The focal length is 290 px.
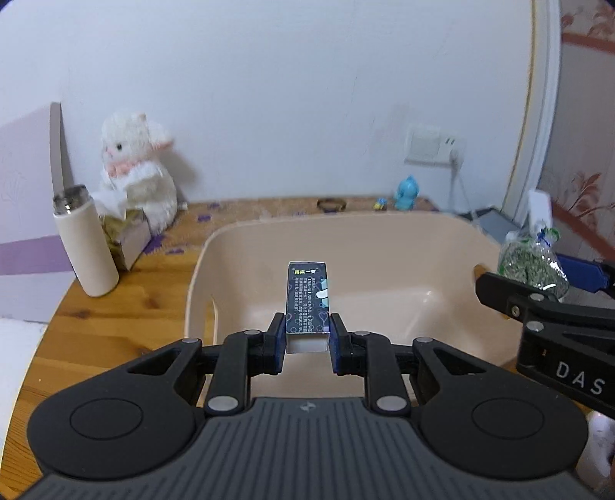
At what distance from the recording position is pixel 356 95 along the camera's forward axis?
0.528 meters

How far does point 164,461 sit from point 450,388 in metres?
0.068

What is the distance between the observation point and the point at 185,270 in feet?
1.328

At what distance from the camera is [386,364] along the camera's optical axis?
3.12 inches

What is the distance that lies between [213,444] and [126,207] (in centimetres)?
48.0

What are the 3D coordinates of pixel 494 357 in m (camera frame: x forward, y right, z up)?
(0.253, 0.205, -0.118)

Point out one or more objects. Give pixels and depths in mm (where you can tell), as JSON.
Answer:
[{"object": "small dark box", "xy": [306, 298], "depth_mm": 153}, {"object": "dark ring", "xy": [331, 204]}, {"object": "wooden tabletop", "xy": [115, 308], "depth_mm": 326}, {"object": "tissue box", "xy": [129, 240], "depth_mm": 393}, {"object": "beige plastic tub", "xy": [384, 227], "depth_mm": 318}, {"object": "white plush toy", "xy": [137, 169], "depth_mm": 420}]

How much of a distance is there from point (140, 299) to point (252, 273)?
0.179 m

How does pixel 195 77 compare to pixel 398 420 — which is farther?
pixel 195 77

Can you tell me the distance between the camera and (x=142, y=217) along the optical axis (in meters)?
0.437

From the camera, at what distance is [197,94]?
0.472 meters

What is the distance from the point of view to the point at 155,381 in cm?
6.2

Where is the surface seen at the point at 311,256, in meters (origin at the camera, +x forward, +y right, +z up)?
(0.320, 0.003, -0.007)

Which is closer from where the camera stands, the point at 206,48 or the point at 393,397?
the point at 393,397

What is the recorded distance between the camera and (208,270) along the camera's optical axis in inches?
9.62

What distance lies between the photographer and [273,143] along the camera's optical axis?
56.1 cm

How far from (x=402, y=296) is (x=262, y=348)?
11.86 inches

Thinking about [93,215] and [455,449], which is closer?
[455,449]
